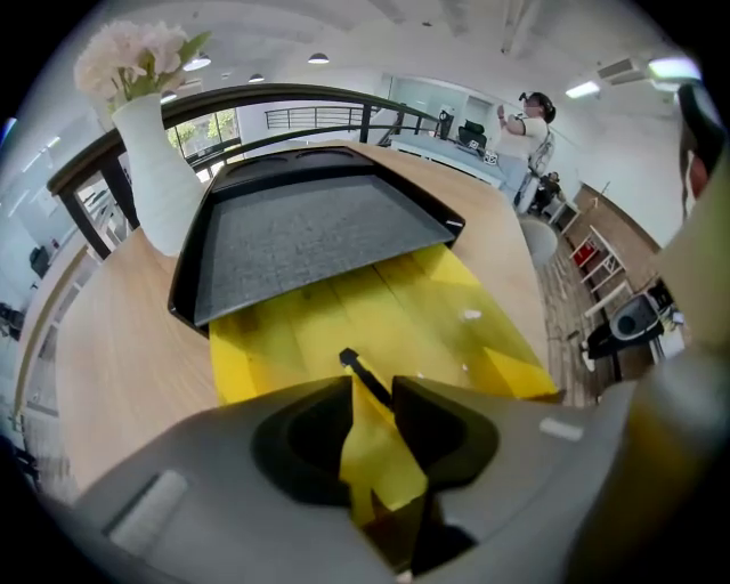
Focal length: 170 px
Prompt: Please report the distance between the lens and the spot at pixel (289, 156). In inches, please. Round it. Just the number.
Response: 8

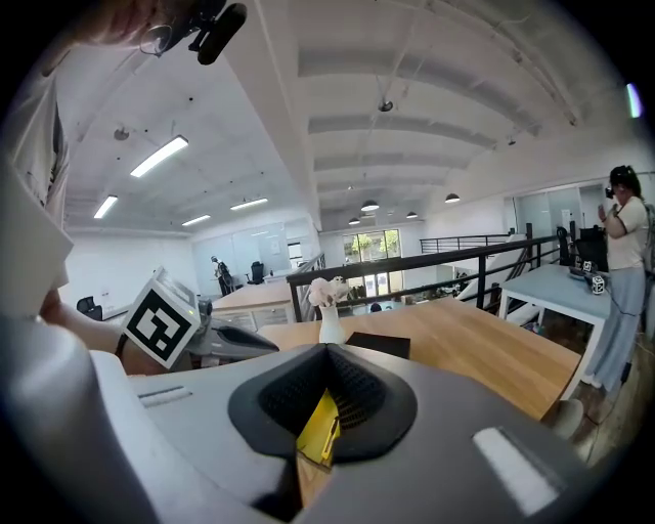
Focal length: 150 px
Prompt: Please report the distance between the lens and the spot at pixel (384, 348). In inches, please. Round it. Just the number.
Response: 17

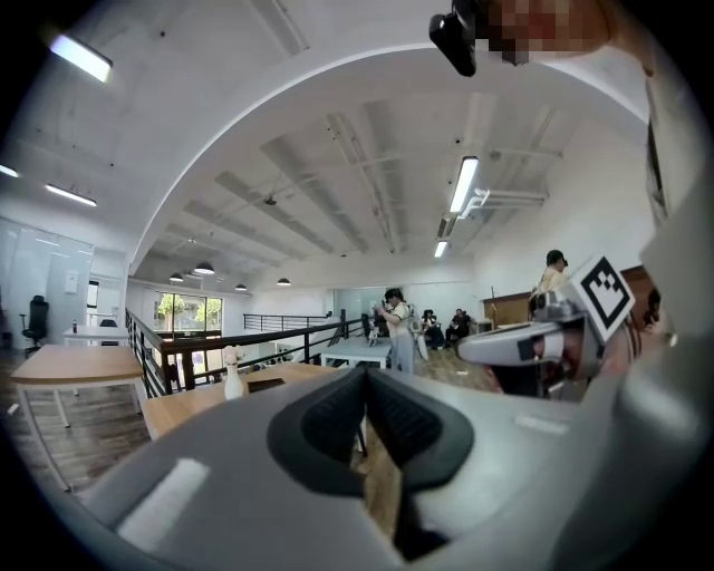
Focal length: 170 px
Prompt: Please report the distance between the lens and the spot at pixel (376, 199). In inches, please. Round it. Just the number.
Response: 122

